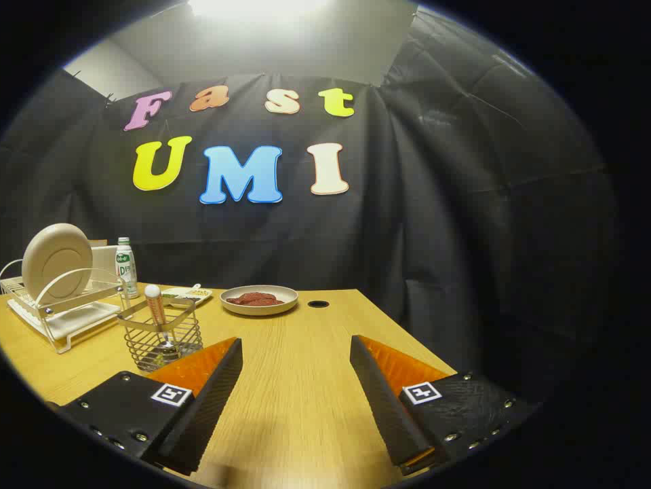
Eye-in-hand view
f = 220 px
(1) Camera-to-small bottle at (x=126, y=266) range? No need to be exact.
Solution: Roughly 432 millimetres.
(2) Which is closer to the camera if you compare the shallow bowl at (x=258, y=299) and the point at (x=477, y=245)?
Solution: The shallow bowl at (x=258, y=299).
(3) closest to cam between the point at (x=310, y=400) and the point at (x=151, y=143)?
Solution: The point at (x=310, y=400).
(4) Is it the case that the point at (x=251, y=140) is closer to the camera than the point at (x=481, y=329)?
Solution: No.
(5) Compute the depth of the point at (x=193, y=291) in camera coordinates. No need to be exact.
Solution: Roughly 529 millimetres.
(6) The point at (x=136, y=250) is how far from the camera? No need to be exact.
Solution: Roughly 685 millimetres.
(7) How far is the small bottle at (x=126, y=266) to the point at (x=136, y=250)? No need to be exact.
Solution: Roughly 348 millimetres.
